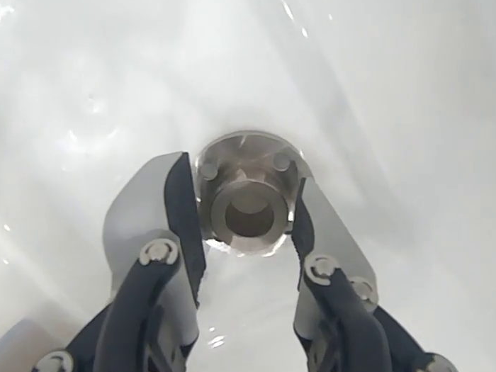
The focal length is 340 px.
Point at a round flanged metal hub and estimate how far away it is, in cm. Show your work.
Position in the image: (248, 175)
Endpoints: (224, 243), (265, 132)
Apparent size = √((265 − 224)² + (243 − 132)²) = 118 px
True size ≈ 4.9 cm
Distance = focal length × true size / apparent size = 340 × 4.9 / 118 = 14.1 cm
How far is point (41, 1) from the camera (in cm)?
13.0
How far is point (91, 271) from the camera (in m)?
0.17
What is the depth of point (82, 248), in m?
0.17
